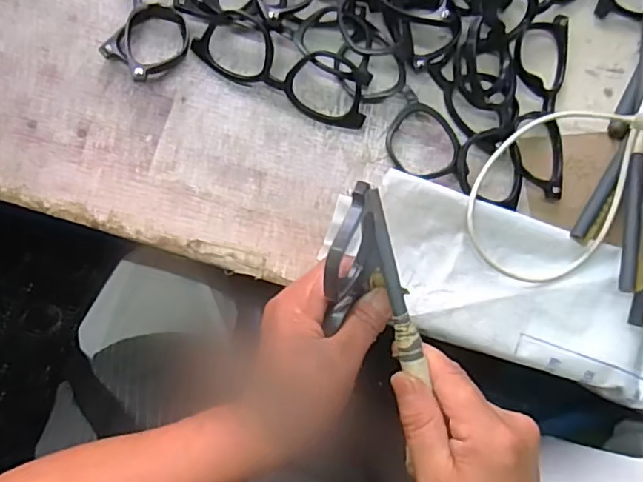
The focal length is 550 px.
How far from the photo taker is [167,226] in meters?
0.39

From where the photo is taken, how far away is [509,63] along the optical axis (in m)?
0.41

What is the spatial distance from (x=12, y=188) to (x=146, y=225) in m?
0.10

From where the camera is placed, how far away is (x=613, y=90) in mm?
425

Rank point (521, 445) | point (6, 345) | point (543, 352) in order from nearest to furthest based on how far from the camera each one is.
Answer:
point (521, 445)
point (543, 352)
point (6, 345)

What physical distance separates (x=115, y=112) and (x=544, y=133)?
0.32 meters

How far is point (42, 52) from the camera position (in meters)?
0.41

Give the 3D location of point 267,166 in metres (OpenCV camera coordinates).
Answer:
(-0.040, -0.056, 0.402)

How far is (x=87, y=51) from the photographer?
0.41 m

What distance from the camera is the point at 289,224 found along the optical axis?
1.309 feet

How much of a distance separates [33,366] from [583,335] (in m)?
0.84

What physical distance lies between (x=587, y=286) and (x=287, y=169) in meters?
0.23

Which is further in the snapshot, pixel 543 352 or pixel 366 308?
pixel 543 352

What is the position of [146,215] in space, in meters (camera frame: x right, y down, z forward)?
(-0.127, -0.019, 0.392)

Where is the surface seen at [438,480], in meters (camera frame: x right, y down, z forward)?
(0.057, 0.117, 0.286)

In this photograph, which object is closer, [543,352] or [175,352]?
[543,352]

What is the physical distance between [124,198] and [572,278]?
1.057ft

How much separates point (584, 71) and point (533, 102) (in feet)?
0.19

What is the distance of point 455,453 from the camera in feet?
0.94

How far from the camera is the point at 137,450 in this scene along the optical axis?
312mm

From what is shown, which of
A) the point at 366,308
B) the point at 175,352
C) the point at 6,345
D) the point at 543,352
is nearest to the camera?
the point at 366,308

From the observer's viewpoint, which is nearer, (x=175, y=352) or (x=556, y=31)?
(x=556, y=31)

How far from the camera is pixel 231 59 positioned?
0.41m
